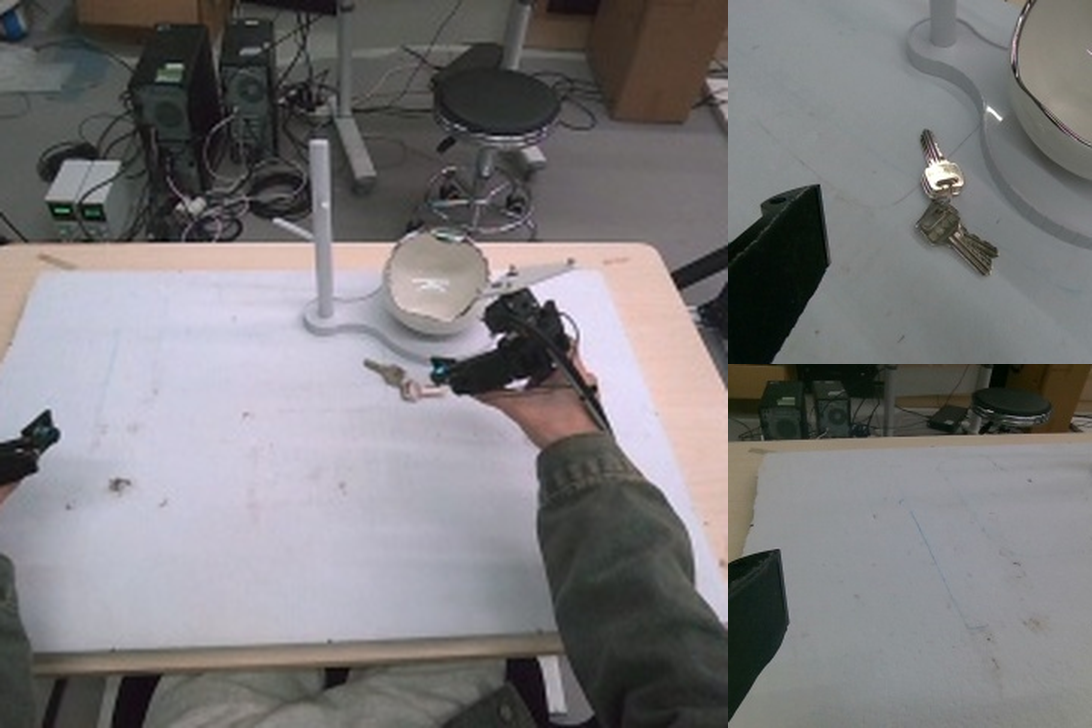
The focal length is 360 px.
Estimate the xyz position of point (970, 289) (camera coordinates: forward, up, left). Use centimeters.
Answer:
(19.8, -6.0, -3.5)

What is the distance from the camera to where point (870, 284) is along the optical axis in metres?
0.204

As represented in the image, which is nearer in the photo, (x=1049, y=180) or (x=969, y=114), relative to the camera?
(x=1049, y=180)

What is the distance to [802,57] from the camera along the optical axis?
0.994 feet

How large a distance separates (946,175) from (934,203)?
2.1cm

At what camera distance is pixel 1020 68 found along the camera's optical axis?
0.644 feet

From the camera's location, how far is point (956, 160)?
9.47 inches

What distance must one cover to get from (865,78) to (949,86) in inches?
2.61

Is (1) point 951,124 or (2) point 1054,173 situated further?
(1) point 951,124

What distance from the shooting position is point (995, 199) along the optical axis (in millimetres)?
224

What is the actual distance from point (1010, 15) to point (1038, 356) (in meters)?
0.277

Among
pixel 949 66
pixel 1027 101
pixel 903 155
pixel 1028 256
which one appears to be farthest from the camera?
pixel 949 66

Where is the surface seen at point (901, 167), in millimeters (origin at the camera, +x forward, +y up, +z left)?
(241, 10, 5)

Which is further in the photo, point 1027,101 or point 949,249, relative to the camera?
point 949,249

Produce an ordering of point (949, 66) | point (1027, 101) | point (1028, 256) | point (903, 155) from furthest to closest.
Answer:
1. point (949, 66)
2. point (903, 155)
3. point (1028, 256)
4. point (1027, 101)

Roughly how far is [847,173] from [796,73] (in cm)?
10.7

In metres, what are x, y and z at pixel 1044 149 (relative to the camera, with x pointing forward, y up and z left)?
(0.191, 0.018, -0.075)

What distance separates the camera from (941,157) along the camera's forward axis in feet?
0.786

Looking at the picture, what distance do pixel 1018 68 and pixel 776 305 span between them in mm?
167

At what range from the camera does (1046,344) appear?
0.591 feet

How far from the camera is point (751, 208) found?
23.5 centimetres

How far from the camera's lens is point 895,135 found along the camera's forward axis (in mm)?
255

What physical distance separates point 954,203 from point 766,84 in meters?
0.175
